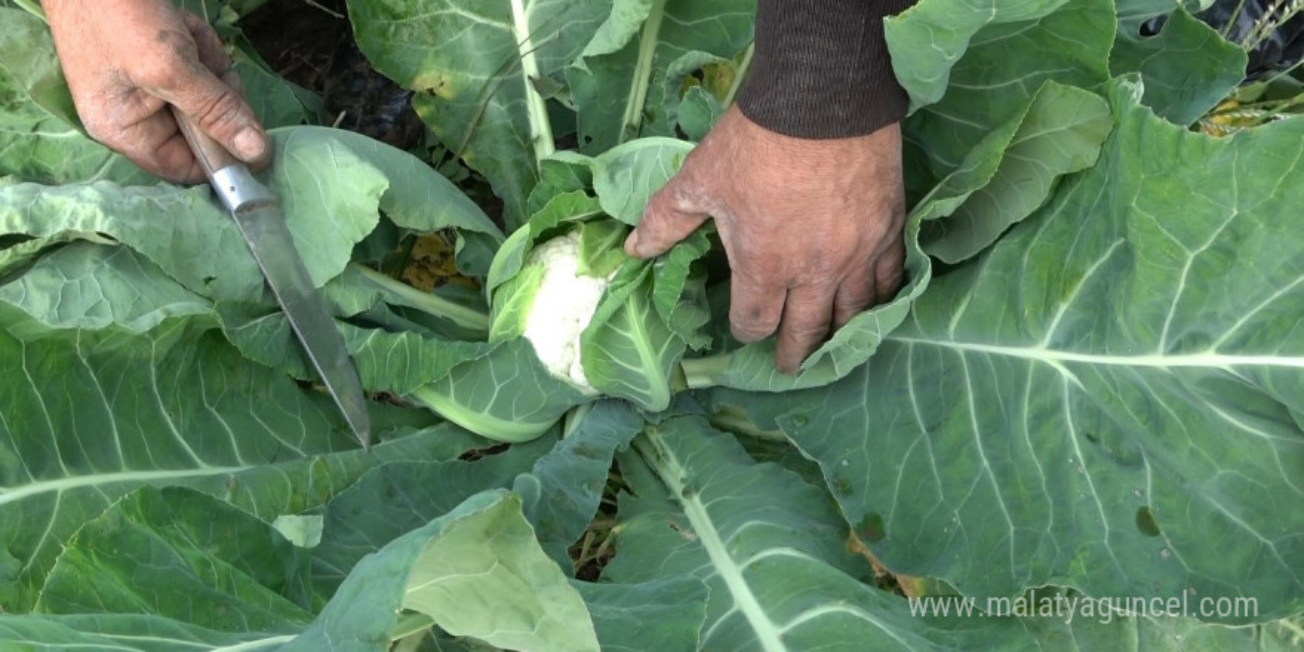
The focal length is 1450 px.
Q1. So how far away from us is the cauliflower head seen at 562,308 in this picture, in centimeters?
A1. About 66.9 cm.

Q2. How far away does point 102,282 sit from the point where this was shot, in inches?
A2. About 25.2 in.

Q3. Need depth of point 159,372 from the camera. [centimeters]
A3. About 64.0 cm.

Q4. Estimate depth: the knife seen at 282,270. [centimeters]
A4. About 64.8 cm.

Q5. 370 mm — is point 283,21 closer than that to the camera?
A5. Nope.

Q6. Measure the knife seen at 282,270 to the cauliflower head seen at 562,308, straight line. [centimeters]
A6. About 12.7 cm.

